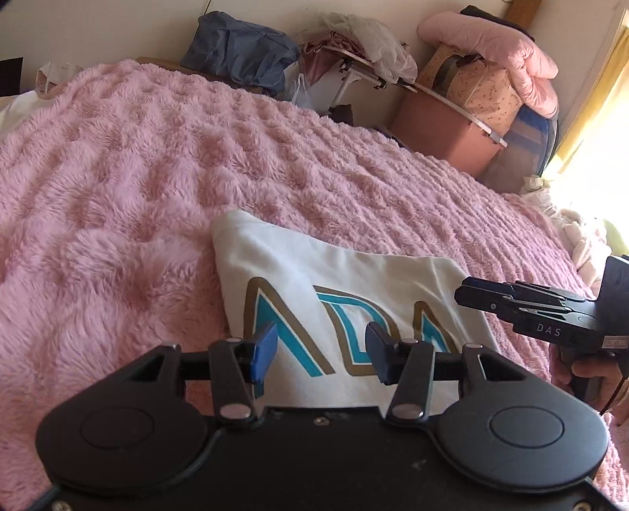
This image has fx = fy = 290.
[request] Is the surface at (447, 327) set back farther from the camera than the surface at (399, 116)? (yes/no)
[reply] No
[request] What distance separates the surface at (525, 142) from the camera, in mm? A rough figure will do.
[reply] Around 1301 mm
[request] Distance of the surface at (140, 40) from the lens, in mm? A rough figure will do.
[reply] Around 940 mm
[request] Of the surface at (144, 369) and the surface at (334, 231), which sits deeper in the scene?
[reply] The surface at (334, 231)
